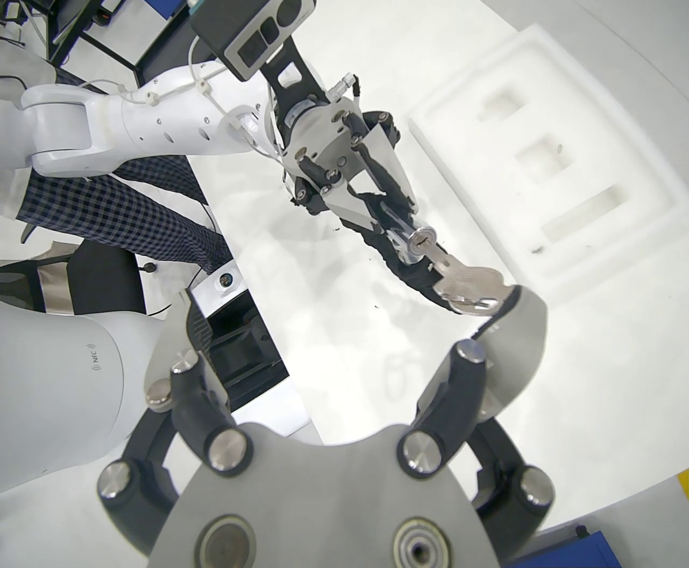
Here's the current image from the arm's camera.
<question>What is the depth value of pixel [301, 366]?
Options: 452 mm | 977 mm</question>
<answer>452 mm</answer>
<question>What's the camera's distance to pixel [264, 348]?
Options: 1206 mm | 833 mm</question>
<answer>833 mm</answer>
<question>Checking: how far is pixel [264, 348] from pixel [343, 320]?
Options: 499 mm | 1077 mm</question>
<answer>499 mm</answer>
<question>Tell me if pixel [343, 320] is farther away than pixel [351, 200].
Options: Yes | No</question>
<answer>Yes</answer>
<question>Pixel [181, 360]: more than 200 mm from the lens or not?
Options: Yes | No</question>
<answer>No</answer>
<question>Give me the depth of pixel [351, 251].
Options: 429 mm | 222 mm</question>
<answer>429 mm</answer>
